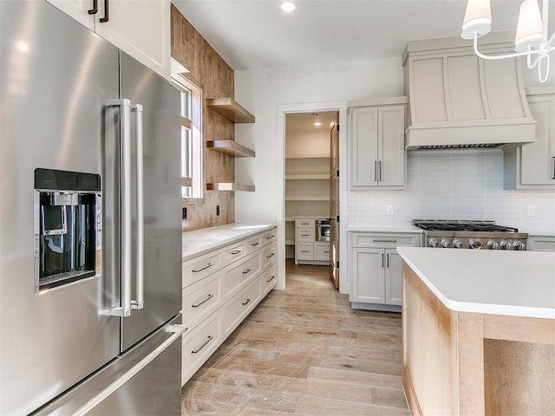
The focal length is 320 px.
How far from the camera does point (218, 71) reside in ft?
12.3

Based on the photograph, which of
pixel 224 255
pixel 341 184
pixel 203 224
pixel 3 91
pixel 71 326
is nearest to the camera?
pixel 3 91

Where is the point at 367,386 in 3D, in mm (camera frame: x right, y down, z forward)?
(575, 1142, 2021)

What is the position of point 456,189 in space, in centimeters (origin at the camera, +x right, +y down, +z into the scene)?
(206, -21, 363)

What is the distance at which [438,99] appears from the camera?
3326mm

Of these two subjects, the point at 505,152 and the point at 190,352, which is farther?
the point at 505,152

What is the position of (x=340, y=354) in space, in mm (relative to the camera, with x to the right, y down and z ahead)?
(486, 1135, 2438)

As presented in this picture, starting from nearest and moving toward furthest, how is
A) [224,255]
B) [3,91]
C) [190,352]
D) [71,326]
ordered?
[3,91]
[71,326]
[190,352]
[224,255]

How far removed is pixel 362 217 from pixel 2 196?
363 centimetres

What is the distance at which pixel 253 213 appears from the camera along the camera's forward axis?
14.0 feet

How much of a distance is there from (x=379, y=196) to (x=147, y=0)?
10.4ft

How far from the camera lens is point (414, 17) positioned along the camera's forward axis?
295 cm

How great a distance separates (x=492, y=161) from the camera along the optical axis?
355cm

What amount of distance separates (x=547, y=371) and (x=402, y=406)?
33.5 inches

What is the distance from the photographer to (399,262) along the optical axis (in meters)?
3.31

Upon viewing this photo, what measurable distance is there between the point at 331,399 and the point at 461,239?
76.2 inches

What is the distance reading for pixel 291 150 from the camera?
6.54 metres

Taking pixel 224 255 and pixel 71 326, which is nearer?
pixel 71 326

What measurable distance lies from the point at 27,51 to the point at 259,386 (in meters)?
2.04

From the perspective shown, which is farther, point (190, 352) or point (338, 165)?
point (338, 165)

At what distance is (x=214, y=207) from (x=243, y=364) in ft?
6.08

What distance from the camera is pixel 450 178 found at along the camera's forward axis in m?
3.64

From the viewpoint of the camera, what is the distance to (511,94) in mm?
3188
